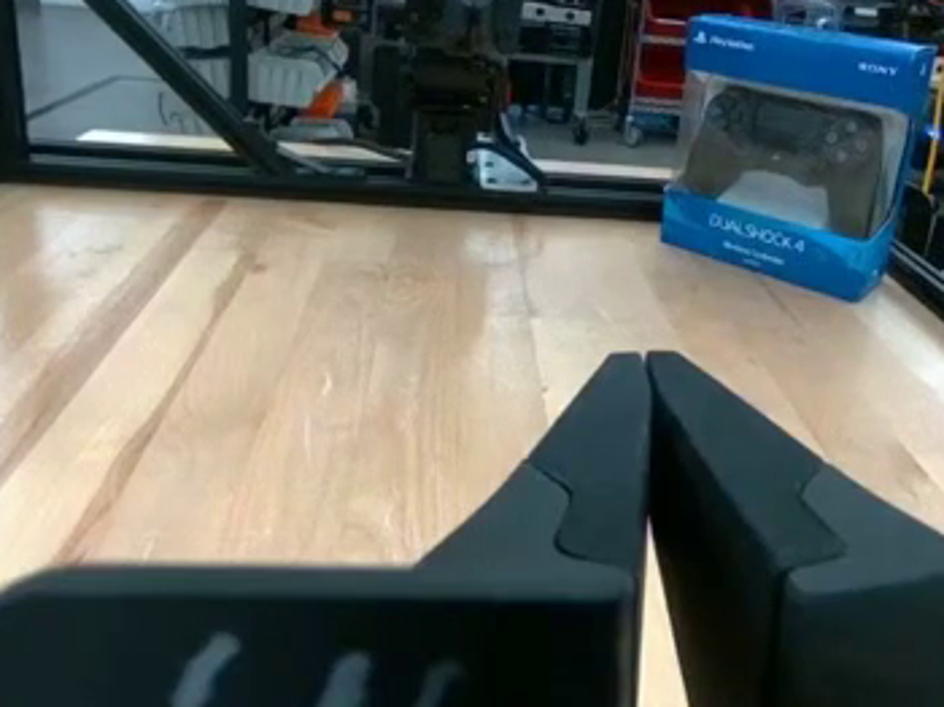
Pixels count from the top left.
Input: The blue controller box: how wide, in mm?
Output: 167
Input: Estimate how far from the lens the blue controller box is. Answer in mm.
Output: 623
